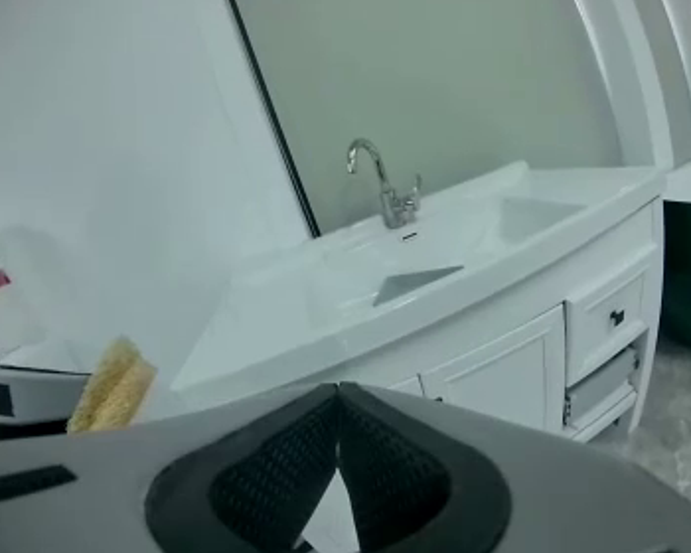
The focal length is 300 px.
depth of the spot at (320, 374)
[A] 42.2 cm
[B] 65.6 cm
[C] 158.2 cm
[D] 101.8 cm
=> A
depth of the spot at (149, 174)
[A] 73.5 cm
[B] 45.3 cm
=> A
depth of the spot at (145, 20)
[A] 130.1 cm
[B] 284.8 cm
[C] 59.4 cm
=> C
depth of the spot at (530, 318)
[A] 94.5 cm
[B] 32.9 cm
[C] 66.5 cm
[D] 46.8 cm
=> D
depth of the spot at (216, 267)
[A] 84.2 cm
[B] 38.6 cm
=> A
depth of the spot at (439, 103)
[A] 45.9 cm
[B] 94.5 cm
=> B
